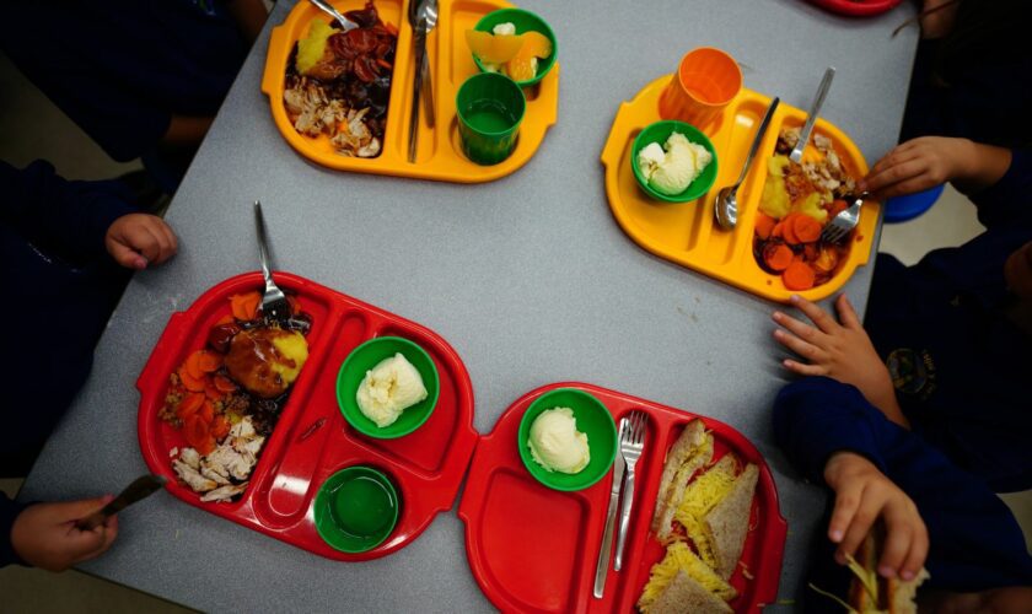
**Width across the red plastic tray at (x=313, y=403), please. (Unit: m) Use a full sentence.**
The width across the red plastic tray at (x=313, y=403) works out to 0.285 m.

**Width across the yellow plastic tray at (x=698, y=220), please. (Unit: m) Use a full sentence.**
The width across the yellow plastic tray at (x=698, y=220) works out to 0.249 m.

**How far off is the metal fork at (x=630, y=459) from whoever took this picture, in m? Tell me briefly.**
The depth of the metal fork at (x=630, y=459) is 0.736 m.

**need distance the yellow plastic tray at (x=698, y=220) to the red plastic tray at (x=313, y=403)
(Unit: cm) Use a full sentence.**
Measured in 3D, the distance from the yellow plastic tray at (x=698, y=220) to the red plastic tray at (x=313, y=403) is 54.0 cm.

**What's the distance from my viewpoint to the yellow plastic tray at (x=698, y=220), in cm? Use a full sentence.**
From the viewpoint of this photo, the yellow plastic tray at (x=698, y=220) is 84.8 cm away.

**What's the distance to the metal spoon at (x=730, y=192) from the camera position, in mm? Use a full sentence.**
In this image, the depth of the metal spoon at (x=730, y=192) is roughly 828 mm.

